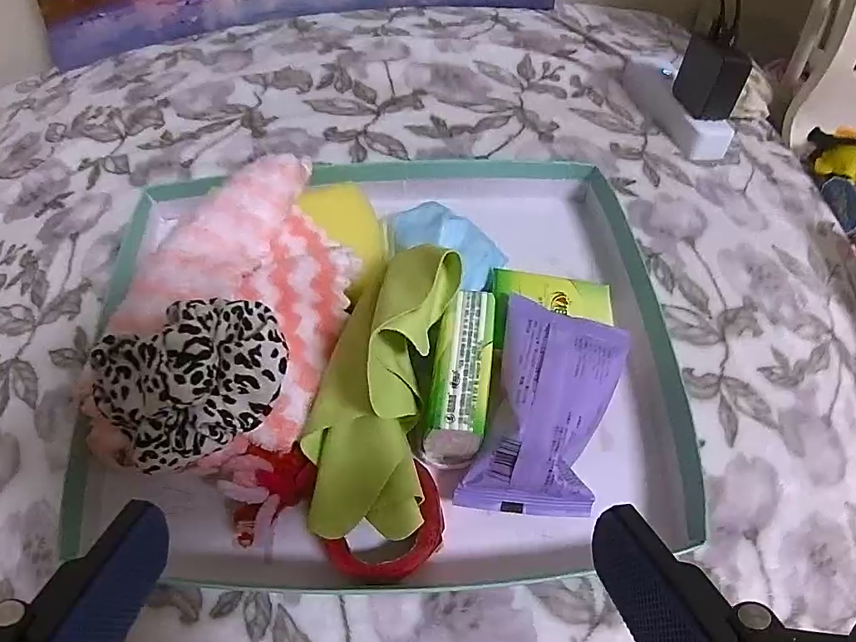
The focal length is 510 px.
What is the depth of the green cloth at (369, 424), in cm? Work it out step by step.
Physical span: about 11.5 cm
Edge pixels: (353, 527), (397, 255)
Span in pixels = sqrt((397 - 353)^2 + (527 - 255)^2) = 276 px
Depth = focal length * physical span / span in pixels = 510 * 11.5 / 276 = 21.2 cm
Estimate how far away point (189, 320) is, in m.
0.176
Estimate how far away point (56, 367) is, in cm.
27.0
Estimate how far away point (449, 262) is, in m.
0.207
